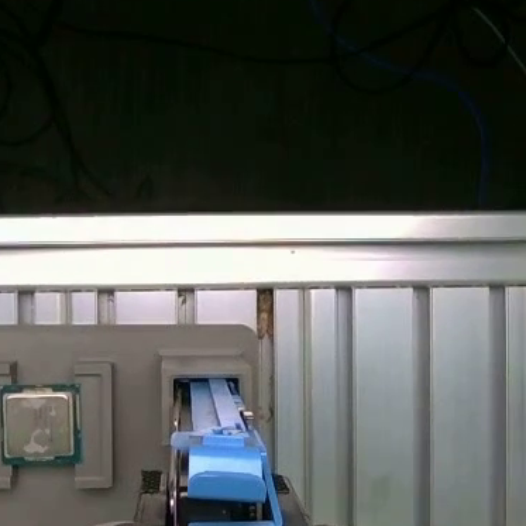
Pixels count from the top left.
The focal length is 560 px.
need width of the processor
Give it in cm. Round it.
Answer: ~4 centimeters
So how far away from us is the grey tray in this picture (cm)? Round it.
Answer: ~27 centimeters
